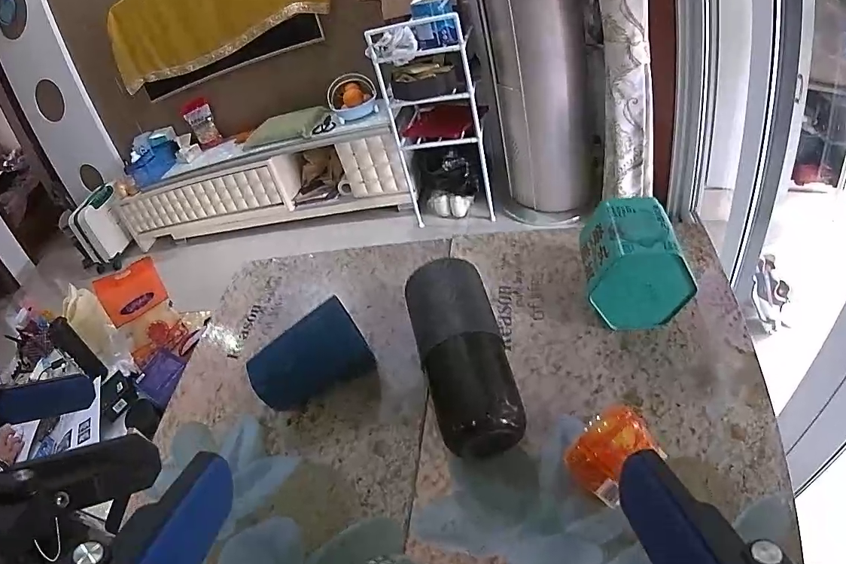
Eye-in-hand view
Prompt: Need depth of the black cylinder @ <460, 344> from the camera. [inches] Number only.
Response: 14.5

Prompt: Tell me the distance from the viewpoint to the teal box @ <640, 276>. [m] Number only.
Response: 0.373

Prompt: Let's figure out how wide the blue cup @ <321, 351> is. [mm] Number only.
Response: 68

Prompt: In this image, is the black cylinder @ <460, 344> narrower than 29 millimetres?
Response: No

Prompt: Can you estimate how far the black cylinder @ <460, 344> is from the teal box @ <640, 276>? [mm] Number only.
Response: 169

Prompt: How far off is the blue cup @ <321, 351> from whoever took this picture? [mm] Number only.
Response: 418

